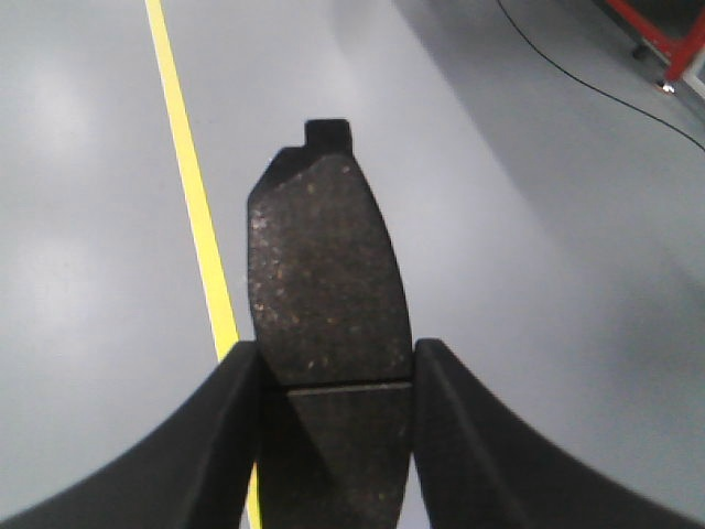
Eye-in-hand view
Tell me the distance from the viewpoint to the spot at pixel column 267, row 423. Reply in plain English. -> The camera depth at the spot at pixel column 267, row 423 is 12 cm.
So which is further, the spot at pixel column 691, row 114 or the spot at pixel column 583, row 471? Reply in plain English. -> Between the spot at pixel column 691, row 114 and the spot at pixel column 583, row 471, the more distant from the lens is the spot at pixel column 691, row 114.
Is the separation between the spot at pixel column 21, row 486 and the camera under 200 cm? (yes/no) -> yes
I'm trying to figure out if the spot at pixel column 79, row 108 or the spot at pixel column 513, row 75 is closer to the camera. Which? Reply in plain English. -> Weighing the spot at pixel column 79, row 108 against the spot at pixel column 513, row 75 for camera distance, the nearer is the spot at pixel column 79, row 108.
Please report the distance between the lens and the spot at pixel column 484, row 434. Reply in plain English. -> The spot at pixel column 484, row 434 has a depth from the camera of 9 cm.
